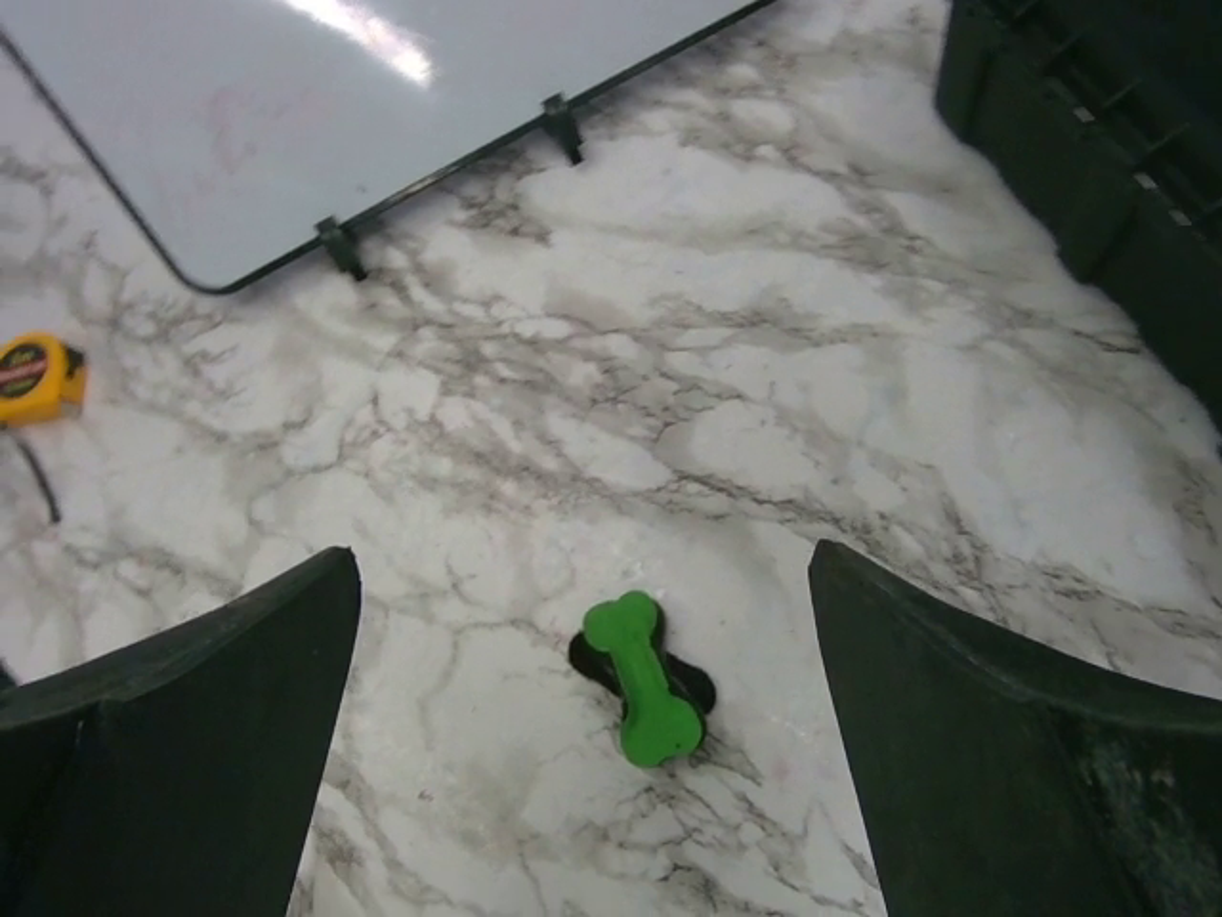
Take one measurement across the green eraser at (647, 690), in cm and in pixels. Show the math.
Actual span ≈ 7.1 cm
Edges: (615, 600), (670, 756)
Span in pixels = √((670 - 615)² + (756 - 600)²) = 165 px
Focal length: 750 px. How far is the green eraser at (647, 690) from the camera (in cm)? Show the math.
Distance from the camera = focal length · actual span / span in pixels = 750 · 7.1 / 165 = 32.3 cm
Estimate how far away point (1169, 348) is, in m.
0.336
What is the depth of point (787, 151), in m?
0.432
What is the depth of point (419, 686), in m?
0.367
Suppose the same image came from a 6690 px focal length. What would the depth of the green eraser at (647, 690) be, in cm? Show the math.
Distance from the camera = focal length · actual span / span in pixels = 6690 · 7.1 / 165 = 287.9 cm
